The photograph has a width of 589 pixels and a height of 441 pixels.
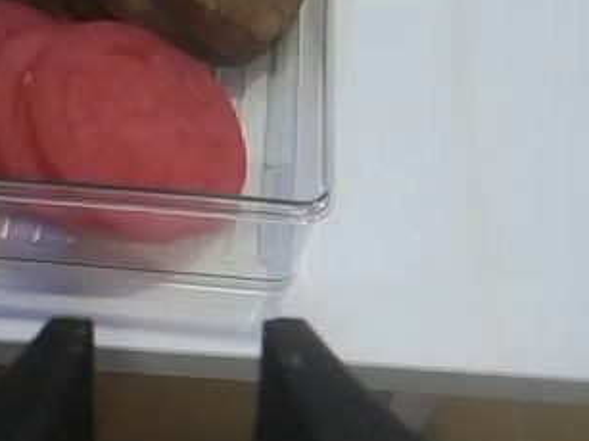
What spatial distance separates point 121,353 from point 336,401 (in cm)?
20.2

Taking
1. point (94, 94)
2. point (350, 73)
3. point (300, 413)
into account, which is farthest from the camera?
point (350, 73)

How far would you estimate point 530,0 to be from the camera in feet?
1.301

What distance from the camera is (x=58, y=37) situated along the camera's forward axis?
303 mm

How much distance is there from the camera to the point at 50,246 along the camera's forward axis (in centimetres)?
29.0

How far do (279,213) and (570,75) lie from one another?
0.158 m

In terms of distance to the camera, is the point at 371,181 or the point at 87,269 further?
the point at 371,181

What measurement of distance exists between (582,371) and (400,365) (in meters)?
0.055

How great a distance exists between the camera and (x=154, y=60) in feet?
1.057

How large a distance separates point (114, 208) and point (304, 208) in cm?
5.5

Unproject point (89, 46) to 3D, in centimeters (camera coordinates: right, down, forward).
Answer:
(-6.8, -5.8, 30.4)

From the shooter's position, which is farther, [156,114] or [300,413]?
[156,114]

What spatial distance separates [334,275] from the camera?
0.311 m

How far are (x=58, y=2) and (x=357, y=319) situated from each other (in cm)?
14.9

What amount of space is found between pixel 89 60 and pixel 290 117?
8.2 centimetres

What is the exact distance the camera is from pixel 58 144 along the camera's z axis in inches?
10.88

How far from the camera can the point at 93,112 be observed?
291 mm

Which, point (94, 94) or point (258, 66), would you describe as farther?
point (258, 66)

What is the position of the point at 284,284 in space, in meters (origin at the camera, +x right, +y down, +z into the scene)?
(-0.003, 0.021, 0.306)

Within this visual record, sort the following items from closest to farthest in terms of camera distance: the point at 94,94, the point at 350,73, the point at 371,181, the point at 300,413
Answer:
the point at 300,413 → the point at 94,94 → the point at 371,181 → the point at 350,73

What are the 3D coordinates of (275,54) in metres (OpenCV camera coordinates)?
(-0.007, -0.065, 0.364)

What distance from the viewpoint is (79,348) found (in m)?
0.105

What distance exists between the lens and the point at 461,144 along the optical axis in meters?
0.349
